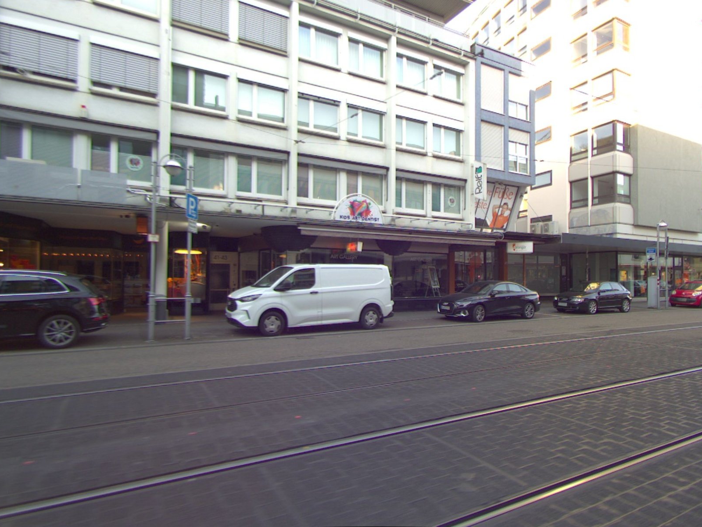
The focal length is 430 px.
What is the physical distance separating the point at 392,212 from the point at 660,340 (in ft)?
37.9

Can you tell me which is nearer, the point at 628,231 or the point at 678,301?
the point at 678,301

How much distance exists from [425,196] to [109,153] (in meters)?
12.6

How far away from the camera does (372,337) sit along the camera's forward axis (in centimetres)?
1078

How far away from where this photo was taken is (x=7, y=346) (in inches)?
386

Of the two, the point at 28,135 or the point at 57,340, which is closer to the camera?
the point at 57,340

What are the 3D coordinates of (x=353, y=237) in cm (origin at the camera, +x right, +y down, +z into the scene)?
(14, -103, 1777)

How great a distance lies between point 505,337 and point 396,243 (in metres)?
8.88

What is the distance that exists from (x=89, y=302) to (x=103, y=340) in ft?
2.98

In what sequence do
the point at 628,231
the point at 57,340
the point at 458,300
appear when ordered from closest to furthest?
the point at 57,340 → the point at 458,300 → the point at 628,231

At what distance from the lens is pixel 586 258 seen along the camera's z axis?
30787 millimetres

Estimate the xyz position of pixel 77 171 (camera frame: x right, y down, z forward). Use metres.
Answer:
(-7.96, -2.57, 13.17)

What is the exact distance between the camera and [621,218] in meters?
27.0

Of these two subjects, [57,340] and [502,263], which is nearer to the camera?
[57,340]

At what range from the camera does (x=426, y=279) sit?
22.0 meters

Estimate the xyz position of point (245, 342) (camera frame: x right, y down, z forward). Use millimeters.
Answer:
(-2509, 1816, 10528)

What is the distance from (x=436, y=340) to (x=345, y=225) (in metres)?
6.99

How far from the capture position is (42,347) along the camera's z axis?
32.1ft

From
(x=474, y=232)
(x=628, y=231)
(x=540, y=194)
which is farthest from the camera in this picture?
(x=540, y=194)

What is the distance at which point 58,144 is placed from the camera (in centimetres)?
1393

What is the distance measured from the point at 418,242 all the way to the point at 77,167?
41.8 ft

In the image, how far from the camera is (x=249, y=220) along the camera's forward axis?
15306 millimetres

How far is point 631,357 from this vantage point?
285 inches
